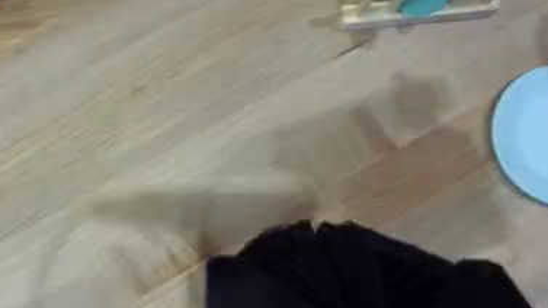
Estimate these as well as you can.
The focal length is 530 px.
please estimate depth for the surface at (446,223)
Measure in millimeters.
~443 mm.

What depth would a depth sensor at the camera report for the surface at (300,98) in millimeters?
~444 mm.

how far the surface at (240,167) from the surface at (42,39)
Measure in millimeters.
~194 mm.

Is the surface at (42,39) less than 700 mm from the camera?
Yes.

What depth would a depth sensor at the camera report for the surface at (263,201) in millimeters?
~423 mm.

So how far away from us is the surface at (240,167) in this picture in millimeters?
~426 mm.

